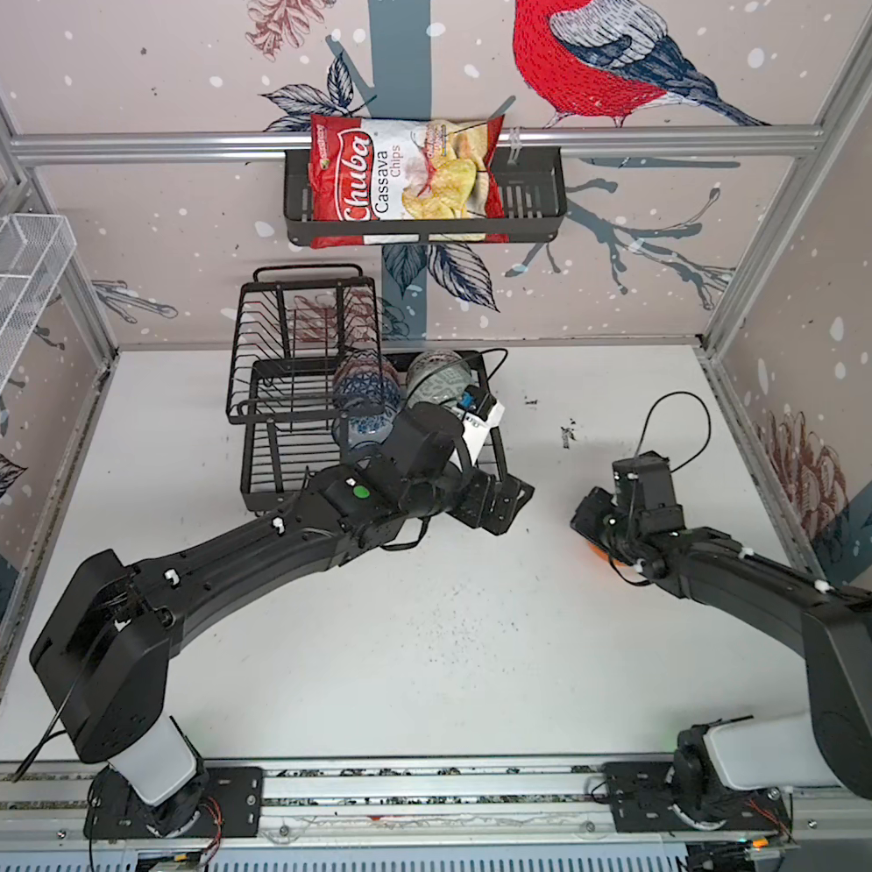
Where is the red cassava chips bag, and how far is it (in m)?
(363, 168), 0.907 m
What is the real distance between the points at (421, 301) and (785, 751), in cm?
88.0
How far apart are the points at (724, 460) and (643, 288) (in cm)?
35.1
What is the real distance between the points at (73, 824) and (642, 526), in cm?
73.8
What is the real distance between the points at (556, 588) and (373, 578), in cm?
26.7
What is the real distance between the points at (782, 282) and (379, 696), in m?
0.973
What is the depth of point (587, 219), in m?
1.101
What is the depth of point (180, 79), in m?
0.918
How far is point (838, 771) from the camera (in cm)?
46.0
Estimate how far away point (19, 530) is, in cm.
100.2
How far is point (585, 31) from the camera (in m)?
0.883
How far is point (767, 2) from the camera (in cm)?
84.9
